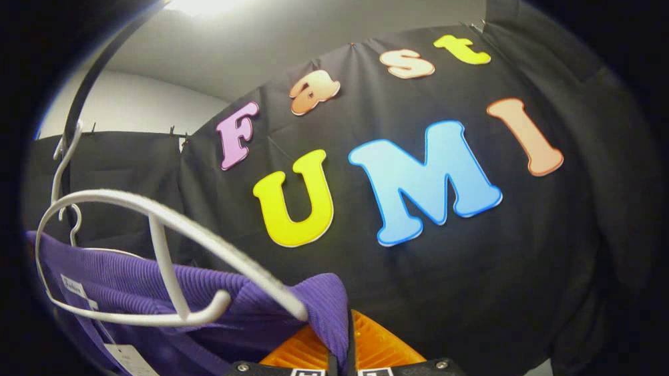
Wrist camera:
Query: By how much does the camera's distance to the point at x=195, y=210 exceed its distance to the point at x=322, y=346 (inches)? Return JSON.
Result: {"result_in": 31.6}
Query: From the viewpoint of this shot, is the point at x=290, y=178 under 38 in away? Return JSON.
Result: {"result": true}
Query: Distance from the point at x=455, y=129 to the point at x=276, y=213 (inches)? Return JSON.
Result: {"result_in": 24.3}
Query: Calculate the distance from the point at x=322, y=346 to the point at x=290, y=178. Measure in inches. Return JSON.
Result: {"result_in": 25.5}
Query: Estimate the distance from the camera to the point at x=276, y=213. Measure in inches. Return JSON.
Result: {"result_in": 27.1}
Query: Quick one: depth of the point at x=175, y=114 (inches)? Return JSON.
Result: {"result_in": 69.4}
